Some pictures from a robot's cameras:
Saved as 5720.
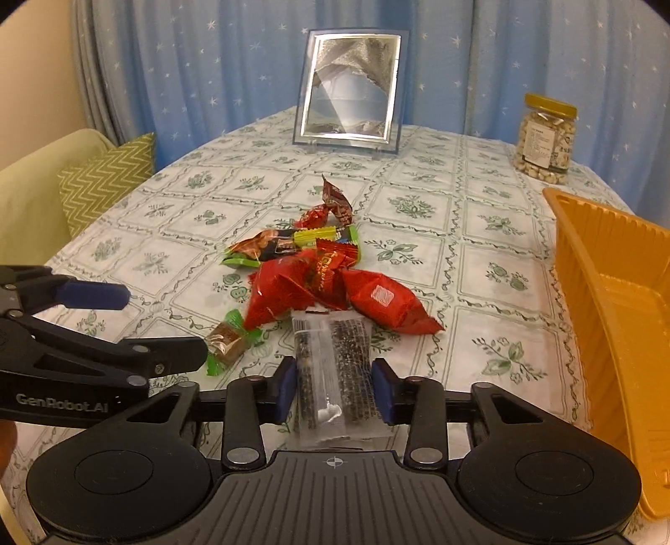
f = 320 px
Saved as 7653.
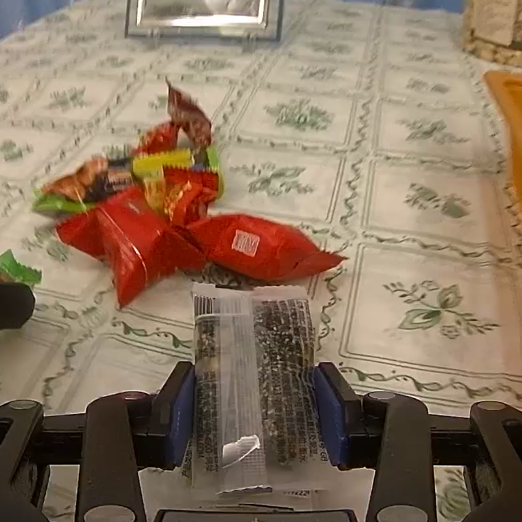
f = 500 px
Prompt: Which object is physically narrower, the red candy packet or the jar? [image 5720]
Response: The red candy packet

